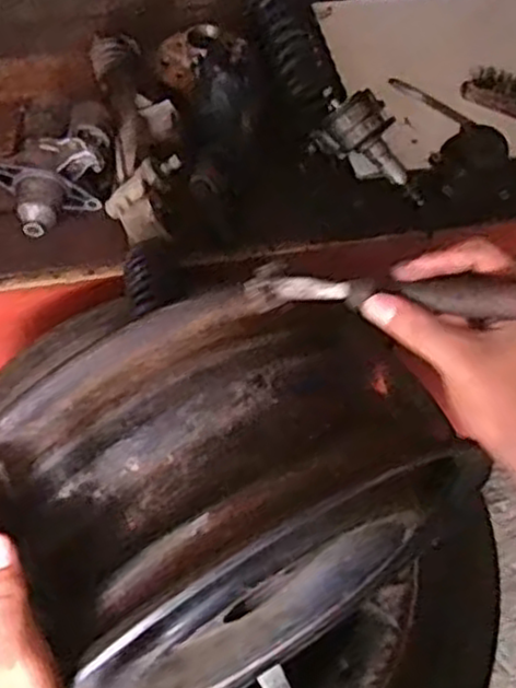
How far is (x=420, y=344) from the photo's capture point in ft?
1.356

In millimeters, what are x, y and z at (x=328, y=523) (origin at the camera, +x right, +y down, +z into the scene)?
(42, 106, 487)

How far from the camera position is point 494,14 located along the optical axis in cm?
119.2

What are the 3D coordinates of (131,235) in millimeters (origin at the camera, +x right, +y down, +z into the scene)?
(-143, -123, 885)

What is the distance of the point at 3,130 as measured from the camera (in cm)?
100.2

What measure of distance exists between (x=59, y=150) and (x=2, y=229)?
0.367 feet

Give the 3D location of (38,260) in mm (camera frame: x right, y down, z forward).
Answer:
(-253, -97, 905)

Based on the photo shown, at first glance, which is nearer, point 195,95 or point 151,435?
point 151,435

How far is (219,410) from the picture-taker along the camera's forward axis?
47.8cm

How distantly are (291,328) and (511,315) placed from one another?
0.157m

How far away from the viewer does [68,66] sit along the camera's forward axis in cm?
105.7

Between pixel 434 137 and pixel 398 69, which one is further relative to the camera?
pixel 398 69

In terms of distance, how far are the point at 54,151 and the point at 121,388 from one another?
1.698 feet

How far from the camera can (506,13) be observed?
119.6cm

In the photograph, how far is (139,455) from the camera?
0.467m

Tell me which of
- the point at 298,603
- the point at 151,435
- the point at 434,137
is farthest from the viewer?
the point at 434,137

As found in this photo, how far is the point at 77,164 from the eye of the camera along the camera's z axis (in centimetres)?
90.6

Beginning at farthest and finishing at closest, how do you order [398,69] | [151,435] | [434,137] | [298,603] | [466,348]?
[398,69]
[434,137]
[298,603]
[151,435]
[466,348]

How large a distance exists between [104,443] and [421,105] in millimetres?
764

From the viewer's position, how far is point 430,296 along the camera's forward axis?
0.414 metres

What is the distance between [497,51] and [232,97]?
468 millimetres

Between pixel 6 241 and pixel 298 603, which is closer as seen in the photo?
pixel 298 603

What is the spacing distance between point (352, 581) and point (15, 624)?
33.5 cm
